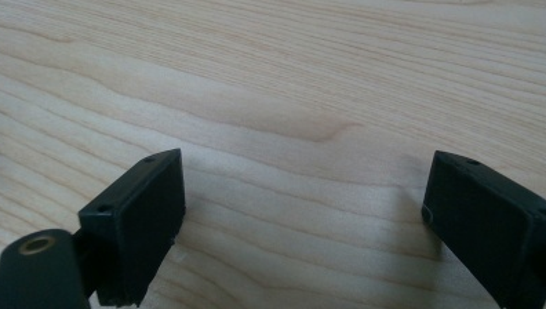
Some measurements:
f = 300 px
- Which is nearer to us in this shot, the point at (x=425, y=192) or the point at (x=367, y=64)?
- The point at (x=425, y=192).
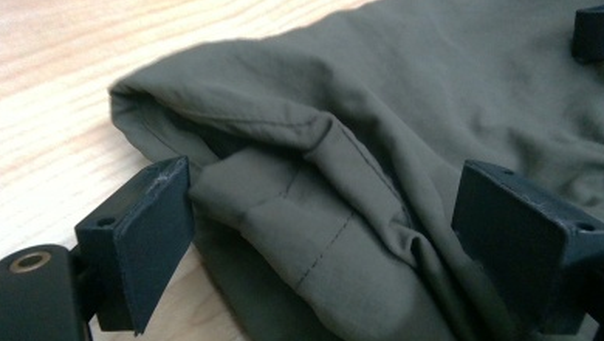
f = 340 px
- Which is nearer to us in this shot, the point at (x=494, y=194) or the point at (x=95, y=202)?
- The point at (x=494, y=194).
